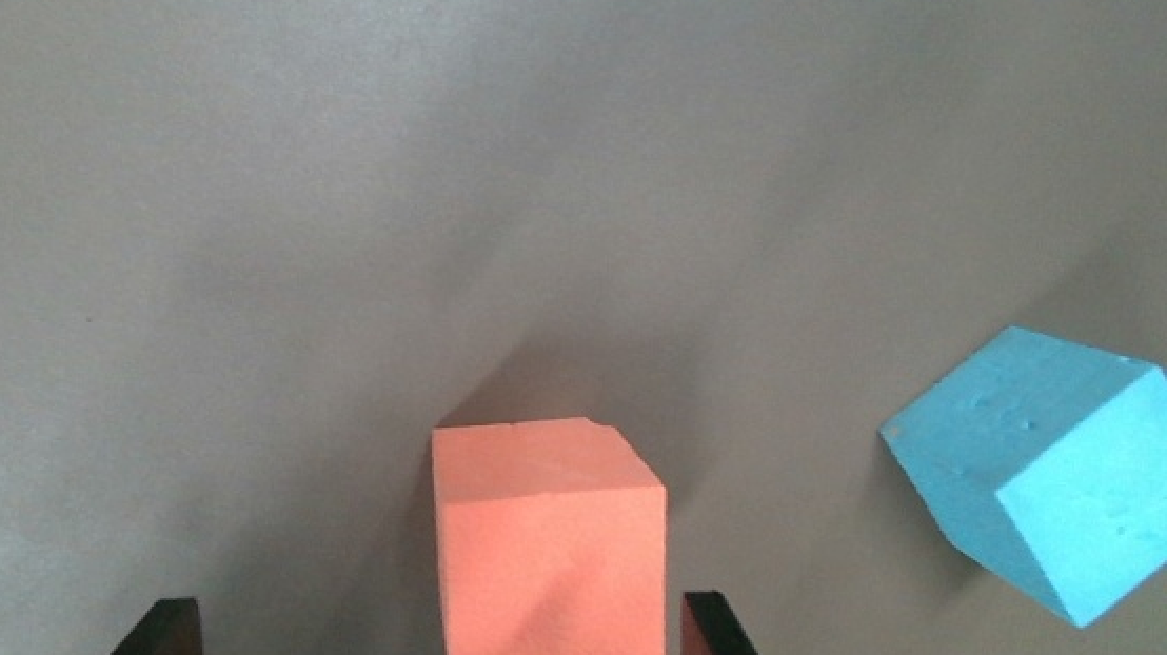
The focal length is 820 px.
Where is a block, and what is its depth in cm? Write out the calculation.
Location: (550, 510)
Opposite edges: (438, 567), (663, 553)
Span in the image = √((663 - 438)² + (567 - 553)²) = 225 px
Physical span ≈ 6.1 cm
Distance from the camera = focal length · physical span / span in the image = 820 · 6.1 / 225 = 22.2 cm
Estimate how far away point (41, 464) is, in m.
0.250
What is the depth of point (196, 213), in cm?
24.3
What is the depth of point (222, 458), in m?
0.258
